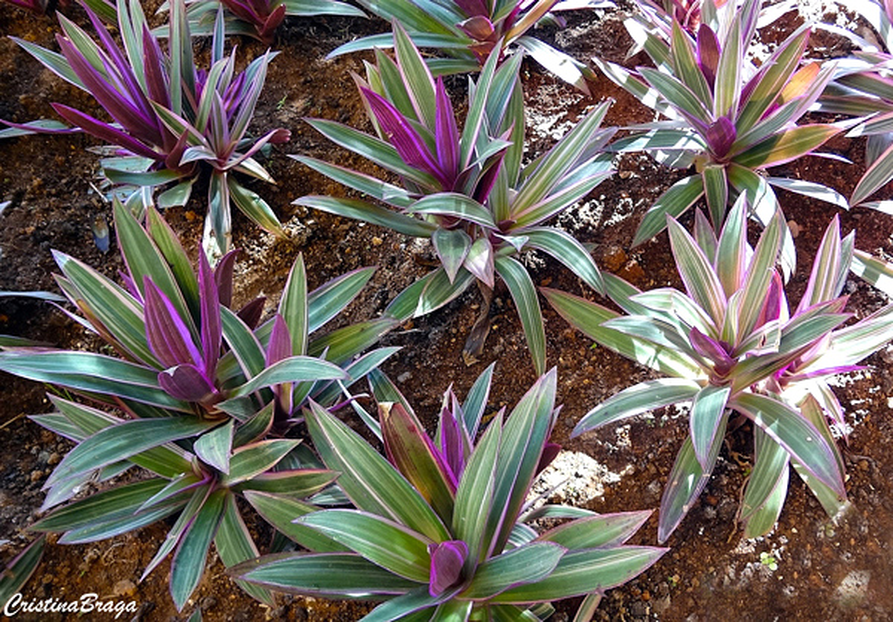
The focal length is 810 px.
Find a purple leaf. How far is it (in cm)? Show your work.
Pixel: (209, 316)
Edges: (204, 253), (213, 377)
Apparent span = sqrt((213 - 204)**2 + (377 - 253)**2) = 124 px
Physical span ~ 15.1 cm
Distance = focal length * physical span / apparent span = 810 * 15.1 / 124 = 98.6 cm
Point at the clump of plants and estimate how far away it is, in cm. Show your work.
Pixel: (466, 186)
Edges: (359, 79), (594, 287)
Apparent span = sqrt((594 - 359)**2 + (287 - 79)**2) = 314 px
Physical span ~ 45.0 cm
Distance = focal length * physical span / apparent span = 810 * 45.0 / 314 = 116.1 cm
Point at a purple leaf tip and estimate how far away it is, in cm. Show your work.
Pixel: (447, 564)
Edges: (435, 595), (456, 540)
Apparent span = sqrt((456 - 435)**2 + (595 - 540)**2) = 59 px
Physical span ~ 5.8 cm
Distance = focal length * physical span / apparent span = 810 * 5.8 / 59 = 79.6 cm
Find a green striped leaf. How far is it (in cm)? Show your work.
Pixel: (323, 576)
Edges: (229, 569), (417, 584)
Apparent span = sqrt((417 - 229)**2 + (584 - 569)**2) = 189 px
Physical span ~ 19.6 cm
Distance = focal length * physical span / apparent span = 810 * 19.6 / 189 = 84.0 cm
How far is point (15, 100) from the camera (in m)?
1.523
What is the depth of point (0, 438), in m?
1.191
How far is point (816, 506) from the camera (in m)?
1.061
